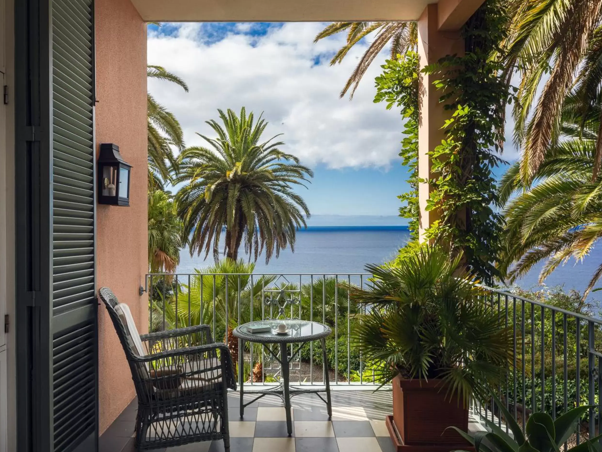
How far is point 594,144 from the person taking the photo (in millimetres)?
6583

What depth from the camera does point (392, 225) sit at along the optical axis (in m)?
43.2

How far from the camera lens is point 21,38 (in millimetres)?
2199

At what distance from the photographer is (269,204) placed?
11.7 m

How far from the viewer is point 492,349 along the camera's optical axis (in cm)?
257

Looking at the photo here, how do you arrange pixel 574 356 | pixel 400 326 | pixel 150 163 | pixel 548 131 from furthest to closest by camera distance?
1. pixel 150 163
2. pixel 574 356
3. pixel 548 131
4. pixel 400 326

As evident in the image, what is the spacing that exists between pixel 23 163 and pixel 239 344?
6.92 feet

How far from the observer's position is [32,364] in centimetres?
223

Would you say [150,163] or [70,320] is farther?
[150,163]

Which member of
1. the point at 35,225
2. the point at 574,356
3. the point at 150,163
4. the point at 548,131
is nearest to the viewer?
the point at 35,225

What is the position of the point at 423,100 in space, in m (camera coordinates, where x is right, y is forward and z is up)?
(1.00, 3.99, 1.01)

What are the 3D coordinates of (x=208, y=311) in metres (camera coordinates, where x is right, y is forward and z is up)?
(-1.50, 7.99, -1.39)

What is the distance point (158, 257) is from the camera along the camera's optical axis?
1247 cm

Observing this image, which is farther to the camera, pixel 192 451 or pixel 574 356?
pixel 574 356

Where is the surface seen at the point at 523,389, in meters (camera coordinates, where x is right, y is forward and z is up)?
(1.20, 2.68, -0.88)

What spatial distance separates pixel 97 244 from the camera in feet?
9.92

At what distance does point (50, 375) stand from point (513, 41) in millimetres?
4638

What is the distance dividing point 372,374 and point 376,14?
2.97m

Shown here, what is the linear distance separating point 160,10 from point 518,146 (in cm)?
479

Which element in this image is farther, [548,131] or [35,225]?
[548,131]

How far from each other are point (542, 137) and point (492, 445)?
13.0ft

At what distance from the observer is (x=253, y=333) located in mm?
3210

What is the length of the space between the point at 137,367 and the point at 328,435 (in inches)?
50.2
